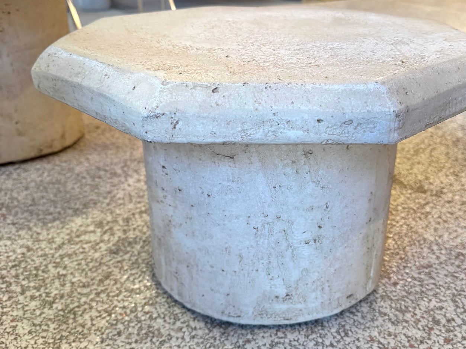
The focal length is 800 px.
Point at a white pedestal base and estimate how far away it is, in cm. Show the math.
Pixel: (268, 226)
Edges: (152, 226), (384, 226)
Size in the image = 384 - 152 = 232 px
Actual size ≈ 36.8 cm
Distance from the camera = focal length · actual size / size in the image = 800 · 36.8 / 232 = 126.9 cm
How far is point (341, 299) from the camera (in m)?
1.328
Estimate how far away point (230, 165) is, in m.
1.194
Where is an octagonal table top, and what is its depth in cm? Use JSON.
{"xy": [271, 76], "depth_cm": 109.0}
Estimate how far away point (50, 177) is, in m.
1.839
